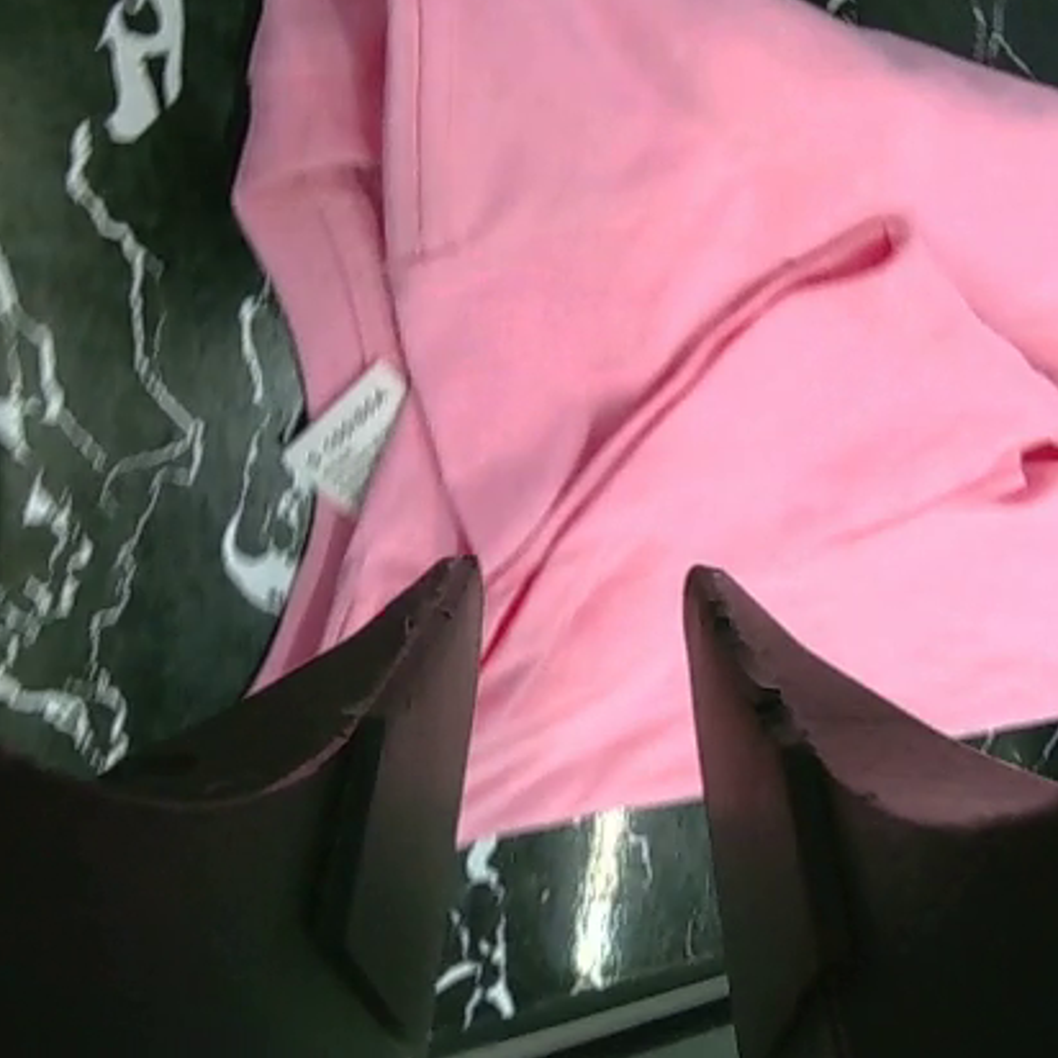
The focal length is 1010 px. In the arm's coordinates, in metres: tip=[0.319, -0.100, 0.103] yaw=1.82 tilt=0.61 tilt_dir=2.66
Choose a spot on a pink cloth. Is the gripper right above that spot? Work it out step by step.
Pink cloth: pixel (1020, 376)
Going straight down, the gripper lands at: (416, 398)
Offset right in the image: about 0.164 m
Offset up in the image: about -0.010 m (as if seen from straight overhead; perspective puts the point's pixel above the landing spot)
Image right, in the arm's axes = (cos(yaw), sin(yaw)) = (cos(1.82), sin(1.82)) = (-0.247, 0.969)
Image up, in the arm's axes = (-sin(yaw), cos(yaw)) = (-0.969, -0.247)
Move = offset right * image right + offset up * image up = 0.164 * (-0.247, 0.969) + (-0.010) * (-0.969, -0.247) = (-0.031, 0.161) m
New position = tip + move = (0.319, -0.100) + (-0.031, 0.161) = (0.288, 0.061) m
Length of the move = sqrt((-0.031)^2 + 0.161^2) = 0.164 m
Lined up (within 0.02 m)? 0.164 >= 0.02, so no
